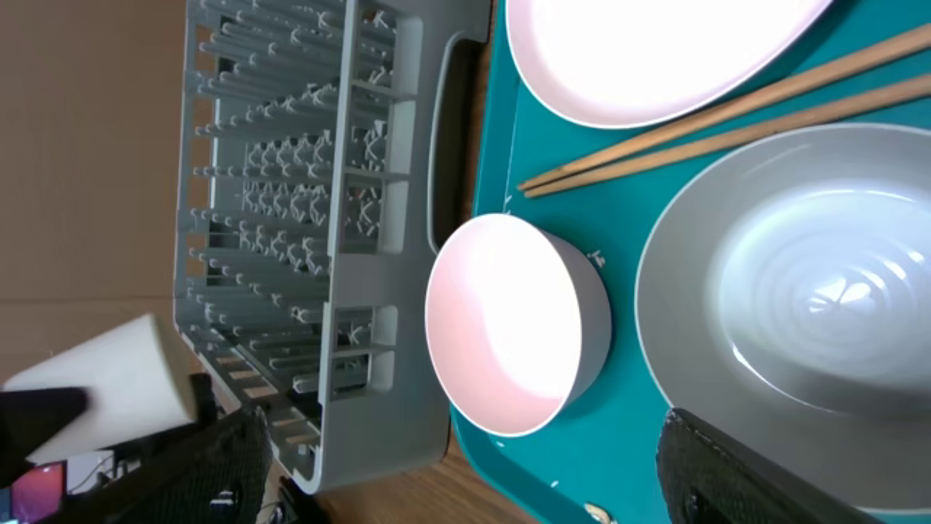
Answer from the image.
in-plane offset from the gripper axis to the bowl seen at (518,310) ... right: 0.035m, down: 0.083m
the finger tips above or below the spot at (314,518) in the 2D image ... above
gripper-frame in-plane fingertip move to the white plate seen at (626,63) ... right: 0.084m, up: 0.063m
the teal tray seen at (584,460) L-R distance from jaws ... right: 0.069m
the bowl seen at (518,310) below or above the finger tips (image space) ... above
